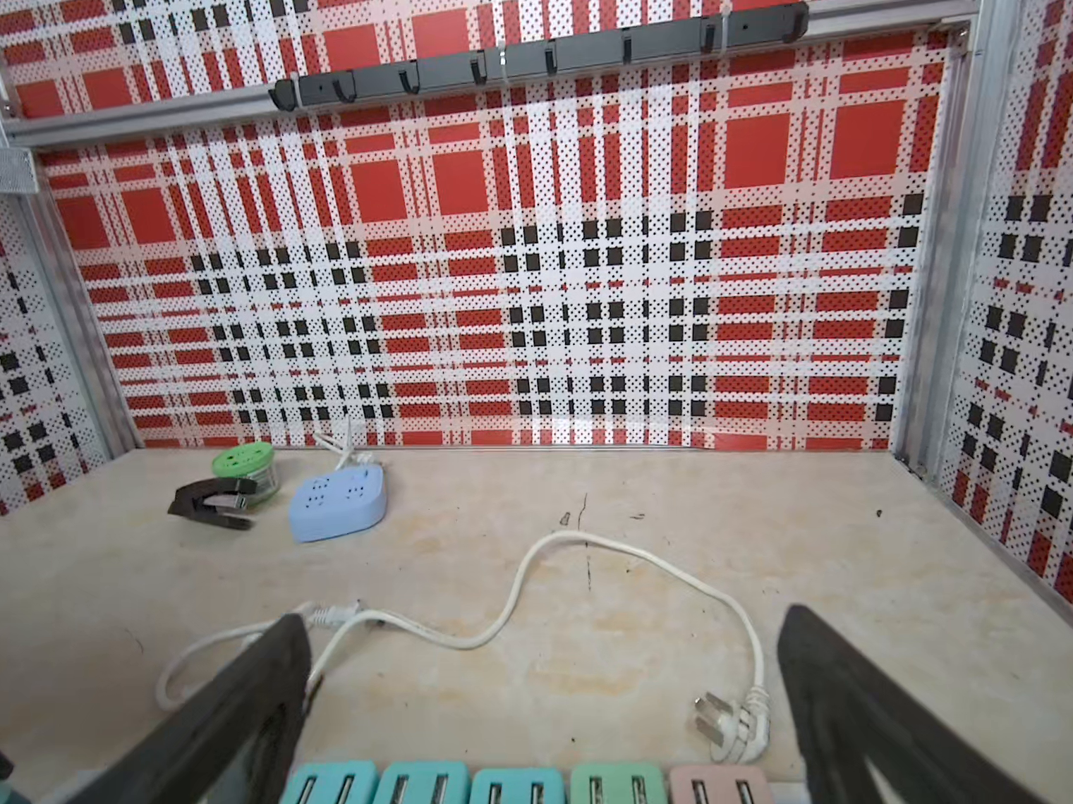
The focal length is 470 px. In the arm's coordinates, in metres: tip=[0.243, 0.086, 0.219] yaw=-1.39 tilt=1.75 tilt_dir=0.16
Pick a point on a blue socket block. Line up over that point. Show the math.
Blue socket block: pixel (348, 776)
Going straight down, the gripper lands: below the picture
Error right in the picture: about -0.096 m
Error up in the picture: about 0.082 m
Picture right, in the arm's axes = (cos(yaw), sin(yaw)) = (cos(-1.39), sin(-1.39)) = (0.180, -0.984)
Picture up, in the arm's axes = (-sin(yaw), cos(yaw)) = (0.984, 0.180)
Move = error right * picture right + error up * picture up = -0.096 * (0.180, -0.984) + 0.082 * (0.984, 0.180) = (0.063, 0.109) m
Target = tip + move = (0.243, 0.086) + (0.063, 0.109) = (0.306, 0.195) m
Length of the move = sqrt(0.063^2 + 0.109^2) = 0.126 m
Lined up before moving (within 0.02 m)? 0.126 >= 0.02, so no
